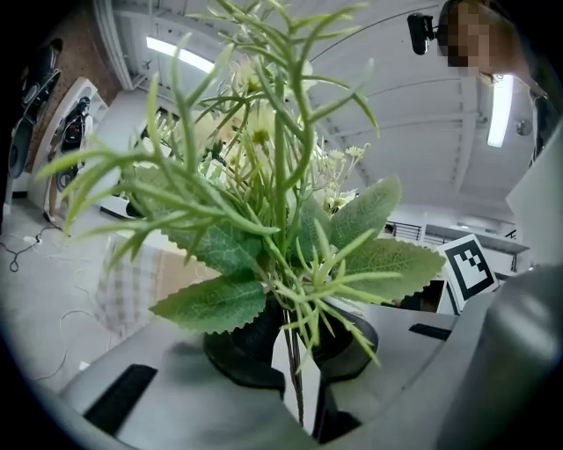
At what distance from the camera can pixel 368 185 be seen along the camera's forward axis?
291.0cm

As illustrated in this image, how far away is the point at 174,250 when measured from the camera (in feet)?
1.342

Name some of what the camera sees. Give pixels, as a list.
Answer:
- thin stems (295, 387)
